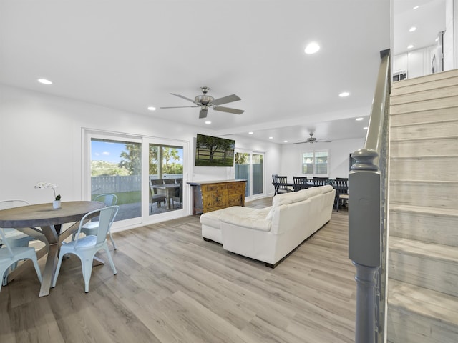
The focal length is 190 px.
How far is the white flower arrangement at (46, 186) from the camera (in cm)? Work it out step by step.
Edge pixels: (35, 184), (60, 200)
Physical size ~ 38.3 cm
Size in pixels = sqrt((60 - 35)**2 + (200 - 184)**2) = 30 px
Depth = focal length * physical size / size in pixels = 190 * 38.3 / 30 = 242.6 cm
